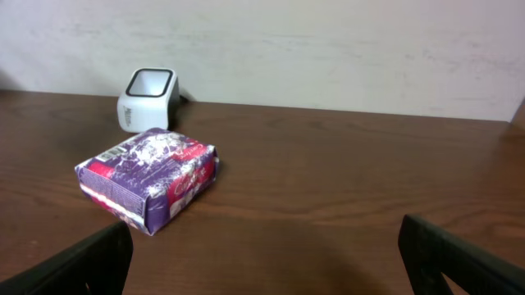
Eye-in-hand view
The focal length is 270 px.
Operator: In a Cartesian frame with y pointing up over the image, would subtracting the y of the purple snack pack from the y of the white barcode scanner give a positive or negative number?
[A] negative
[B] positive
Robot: B
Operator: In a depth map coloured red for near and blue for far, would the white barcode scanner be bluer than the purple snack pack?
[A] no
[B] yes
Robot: B
